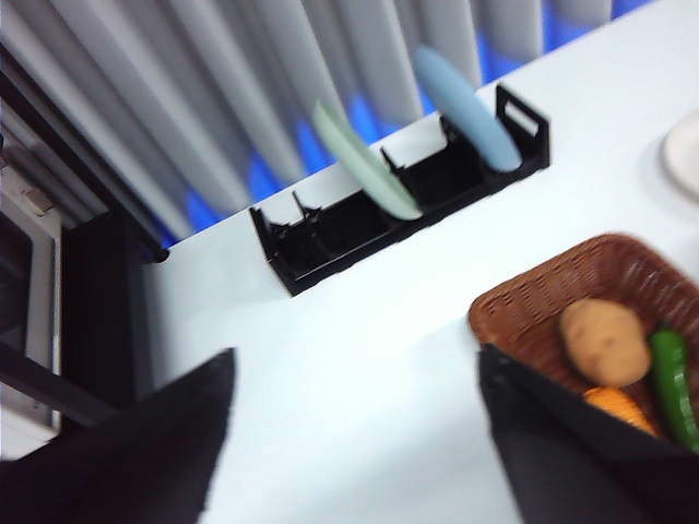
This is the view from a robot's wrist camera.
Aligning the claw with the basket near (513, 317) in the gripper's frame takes 16.7 centimeters right and 16.9 centimeters down.
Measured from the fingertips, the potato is 38.3 centimeters away.
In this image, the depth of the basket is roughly 53.3 centimeters.
